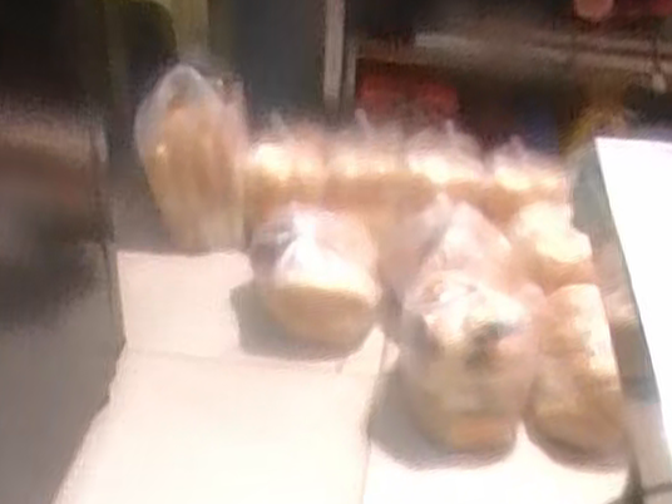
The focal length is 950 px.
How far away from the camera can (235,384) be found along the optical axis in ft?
5.396

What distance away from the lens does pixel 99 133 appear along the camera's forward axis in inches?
70.10

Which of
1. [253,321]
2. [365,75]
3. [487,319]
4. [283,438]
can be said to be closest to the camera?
[487,319]

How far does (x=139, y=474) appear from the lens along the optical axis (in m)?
1.556

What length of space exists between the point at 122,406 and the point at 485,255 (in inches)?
26.28

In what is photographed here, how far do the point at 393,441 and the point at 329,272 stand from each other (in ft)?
1.129

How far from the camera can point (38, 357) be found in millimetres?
1523

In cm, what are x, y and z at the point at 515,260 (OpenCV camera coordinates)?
(30.2, 1.4, 158.6)

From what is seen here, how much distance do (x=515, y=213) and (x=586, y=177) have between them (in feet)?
3.331

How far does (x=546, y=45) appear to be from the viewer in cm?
167.4

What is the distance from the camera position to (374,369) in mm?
1608

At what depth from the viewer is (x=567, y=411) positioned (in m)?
1.370

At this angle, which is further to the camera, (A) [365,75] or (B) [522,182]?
(A) [365,75]

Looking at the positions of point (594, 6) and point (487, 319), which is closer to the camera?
point (487, 319)

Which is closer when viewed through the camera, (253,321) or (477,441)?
(477,441)

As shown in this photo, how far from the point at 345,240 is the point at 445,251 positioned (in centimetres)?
17.6

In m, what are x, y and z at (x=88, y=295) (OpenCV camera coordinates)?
(-0.450, 0.079, 1.746)

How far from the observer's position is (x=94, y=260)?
1.769 metres

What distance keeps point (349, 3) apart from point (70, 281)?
0.768 m

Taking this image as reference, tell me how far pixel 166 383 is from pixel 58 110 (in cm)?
55.5

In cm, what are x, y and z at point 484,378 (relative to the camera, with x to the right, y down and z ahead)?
(22.0, 18.7, 140.1)

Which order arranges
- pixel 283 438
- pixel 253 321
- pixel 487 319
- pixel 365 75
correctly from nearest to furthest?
pixel 487 319, pixel 283 438, pixel 253 321, pixel 365 75

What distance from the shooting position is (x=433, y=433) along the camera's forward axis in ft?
4.753
